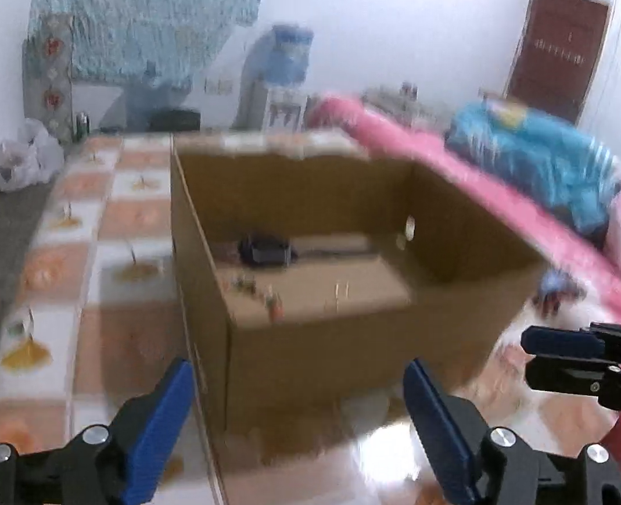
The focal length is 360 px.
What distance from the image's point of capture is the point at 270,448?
0.695 ft

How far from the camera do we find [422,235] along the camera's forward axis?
17.05 inches

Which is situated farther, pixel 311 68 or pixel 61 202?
pixel 311 68

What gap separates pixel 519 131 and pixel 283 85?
1.461 m

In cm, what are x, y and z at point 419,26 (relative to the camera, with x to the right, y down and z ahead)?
(77.2, -158.7, 205.6)

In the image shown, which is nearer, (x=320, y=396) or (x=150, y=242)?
(x=320, y=396)

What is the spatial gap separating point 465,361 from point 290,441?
0.629 feet

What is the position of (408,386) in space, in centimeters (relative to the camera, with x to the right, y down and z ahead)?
(3.3, 4.4, 10.9)

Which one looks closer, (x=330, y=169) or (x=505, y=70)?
(x=330, y=169)

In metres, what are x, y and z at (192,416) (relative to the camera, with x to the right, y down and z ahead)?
(-0.081, 0.112, 0.218)

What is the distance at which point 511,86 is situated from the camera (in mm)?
2527

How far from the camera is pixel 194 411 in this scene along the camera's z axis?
0.220 metres

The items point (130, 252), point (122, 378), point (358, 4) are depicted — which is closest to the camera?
point (122, 378)

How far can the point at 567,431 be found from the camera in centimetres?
25.2

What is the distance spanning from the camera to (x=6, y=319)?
23.0cm

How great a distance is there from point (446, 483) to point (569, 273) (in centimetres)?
52.4

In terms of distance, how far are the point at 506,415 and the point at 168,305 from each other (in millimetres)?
323

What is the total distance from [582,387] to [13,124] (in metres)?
2.154

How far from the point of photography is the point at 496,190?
69.2 centimetres

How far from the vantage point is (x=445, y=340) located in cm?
25.4

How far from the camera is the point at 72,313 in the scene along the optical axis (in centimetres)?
25.6

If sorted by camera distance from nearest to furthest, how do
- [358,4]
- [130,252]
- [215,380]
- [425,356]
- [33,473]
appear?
[33,473] < [215,380] < [425,356] < [130,252] < [358,4]

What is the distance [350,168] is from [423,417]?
32.6cm
